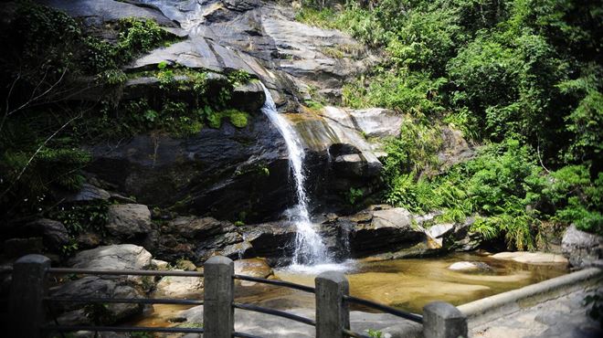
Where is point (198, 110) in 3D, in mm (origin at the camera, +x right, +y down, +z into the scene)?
(-3144, -1774, 11859)

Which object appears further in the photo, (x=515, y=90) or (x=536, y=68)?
(x=515, y=90)

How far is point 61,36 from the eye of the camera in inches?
419

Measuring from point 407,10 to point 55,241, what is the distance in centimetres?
2175

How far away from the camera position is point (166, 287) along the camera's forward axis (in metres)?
8.31

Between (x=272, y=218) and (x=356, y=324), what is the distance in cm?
698

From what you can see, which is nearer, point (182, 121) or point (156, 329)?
point (156, 329)

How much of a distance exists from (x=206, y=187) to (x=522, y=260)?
32.1 ft

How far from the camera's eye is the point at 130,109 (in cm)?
1102

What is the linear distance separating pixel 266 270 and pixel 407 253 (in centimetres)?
531

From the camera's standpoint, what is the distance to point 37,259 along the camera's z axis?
14.6ft

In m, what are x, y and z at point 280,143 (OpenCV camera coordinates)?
(-0.66, -0.80, 12.39)

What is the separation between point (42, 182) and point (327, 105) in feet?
39.4

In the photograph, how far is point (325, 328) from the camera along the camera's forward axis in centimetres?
395

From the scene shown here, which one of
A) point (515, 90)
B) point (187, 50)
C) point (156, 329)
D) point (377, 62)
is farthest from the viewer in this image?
point (377, 62)

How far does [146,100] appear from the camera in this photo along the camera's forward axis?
11.2 m

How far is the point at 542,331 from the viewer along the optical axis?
18.1ft

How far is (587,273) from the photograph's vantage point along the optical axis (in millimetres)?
7066

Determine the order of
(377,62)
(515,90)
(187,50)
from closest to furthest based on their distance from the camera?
1. (187,50)
2. (515,90)
3. (377,62)

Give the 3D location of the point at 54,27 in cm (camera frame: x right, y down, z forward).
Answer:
(-676, -386, 1061)

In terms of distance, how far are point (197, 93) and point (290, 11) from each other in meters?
13.7

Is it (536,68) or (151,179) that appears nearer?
(151,179)

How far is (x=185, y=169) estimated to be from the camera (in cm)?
1101
